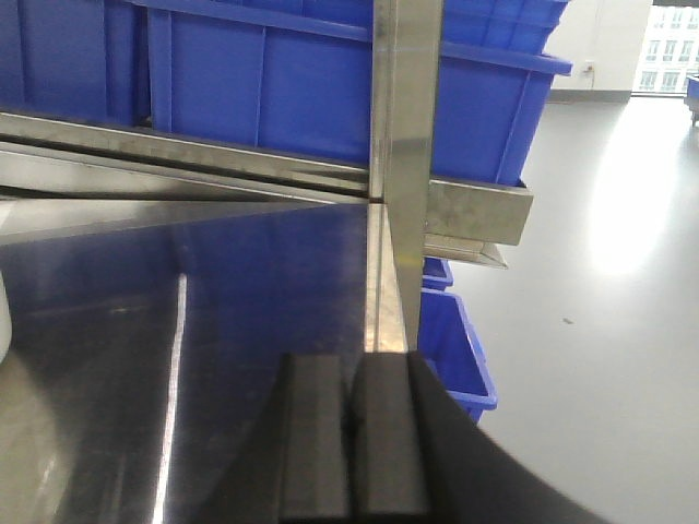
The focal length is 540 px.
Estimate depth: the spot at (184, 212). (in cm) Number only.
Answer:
57.9
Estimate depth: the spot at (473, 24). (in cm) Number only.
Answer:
55.7
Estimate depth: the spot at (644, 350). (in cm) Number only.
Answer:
172.3
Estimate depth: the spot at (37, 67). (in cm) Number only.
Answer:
63.1
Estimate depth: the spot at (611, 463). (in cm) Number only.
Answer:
127.9
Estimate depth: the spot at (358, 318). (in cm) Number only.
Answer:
40.2
